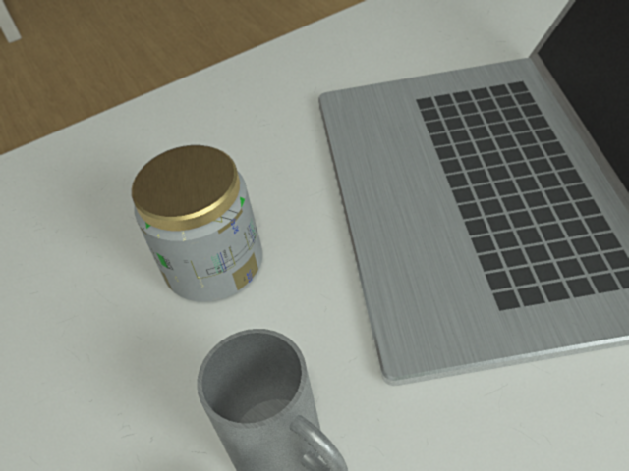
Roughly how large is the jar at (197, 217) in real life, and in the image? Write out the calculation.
Real size: about 12.5 cm
Opposite edges: (167, 151), (233, 293)
Apparent size = sqrt((233 - 167)^2 + (293 - 151)^2) = 157 px
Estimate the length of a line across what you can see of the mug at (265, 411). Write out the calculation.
Real size: about 6.1 cm
Opposite edges: (215, 431), (312, 393)
Apparent size = sqrt((312 - 215)^2 + (431 - 393)^2) = 104 px
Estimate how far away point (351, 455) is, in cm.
43.8
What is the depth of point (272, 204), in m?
0.60
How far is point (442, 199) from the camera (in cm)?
56.6
